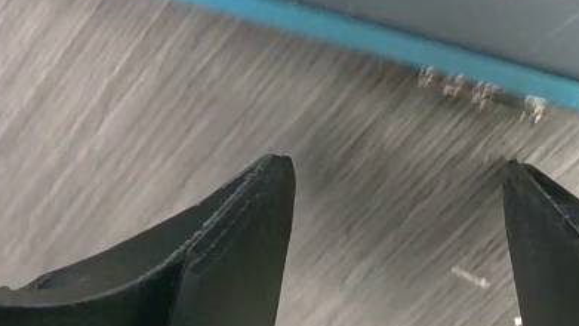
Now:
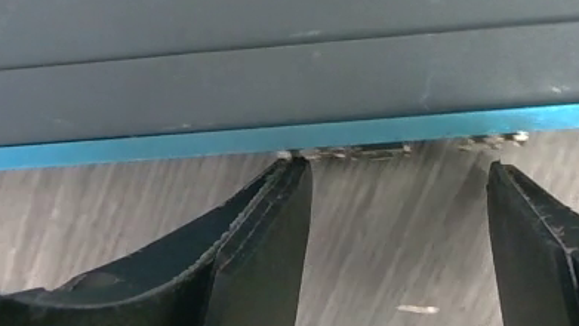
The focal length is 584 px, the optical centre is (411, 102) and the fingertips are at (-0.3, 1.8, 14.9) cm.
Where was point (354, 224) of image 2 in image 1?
[442, 172]
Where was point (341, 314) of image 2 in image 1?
[394, 254]
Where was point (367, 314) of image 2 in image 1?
[420, 263]
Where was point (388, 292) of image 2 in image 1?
[448, 250]
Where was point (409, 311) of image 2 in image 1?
[461, 276]
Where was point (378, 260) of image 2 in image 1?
[450, 215]
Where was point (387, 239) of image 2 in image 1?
[467, 198]
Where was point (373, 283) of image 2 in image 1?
[438, 236]
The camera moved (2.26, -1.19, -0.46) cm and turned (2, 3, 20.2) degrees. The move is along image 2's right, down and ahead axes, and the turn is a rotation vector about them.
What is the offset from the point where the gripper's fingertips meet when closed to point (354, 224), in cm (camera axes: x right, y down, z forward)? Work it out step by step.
Same point in image 1: (442, 172)
Lens distortion: small
Without the rotation = (442, 172) rotated by (-2, -3, -20.2) degrees = (438, 182)
Parallax in x = 438 - 354 = 84 px
Pixels from centre = 438 - 411 = 27 px
Depth = (focal length * move right - pixels from centre * move ahead) / parallax = (584 * 2.26 - 27 * (-0.46)) / 84 = (1319.84 - (-12.42)) / 84 = 1332.26 / 84 = 15.9 cm
Right of the camera = (x - centre x) * depth / focal length = (354 - 411) * 15.9 / 584 = -1.6 cm
Down from the camera = (y - centre y) * depth / focal length = (224 - 102) * 15.9 / 584 = 3.3 cm
From the fingertips = (right, down, depth) - fingertips = (-1.6, 3.3, 15.9) - (-0.3, 1.8, 14.9) = (-1.3, 1.5, 1.0) cm
Between the fingers? maybe
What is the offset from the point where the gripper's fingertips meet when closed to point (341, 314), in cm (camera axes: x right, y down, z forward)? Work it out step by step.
Same point in image 1: (394, 254)
Lens distortion: small
Without the rotation = (394, 254) rotated by (-2, -3, -20.2) degrees = (421, 277)
Parallax in x = 421 - 341 = 80 px
Pixels from centre = 421 - 411 = 10 px
Depth = (focal length * move right - pixels from centre * move ahead) / parallax = (584 * 2.26 - 10 * (-0.46)) / 80 = (1319.84 - (-4.6)) / 80 = 1324.44 / 80 = 16.6 cm
Right of the camera = (x - centre x) * depth / focal length = (341 - 411) * 16.6 / 584 = -2.0 cm
Down from the camera = (y - centre y) * depth / focal length = (314 - 102) * 16.6 / 584 = 6.0 cm
From the fingertips = (right, down, depth) - fingertips = (-2.0, 6.0, 16.6) - (-0.3, 1.8, 14.9) = (-1.7, 4.2, 1.7) cm
Between the fingers? no
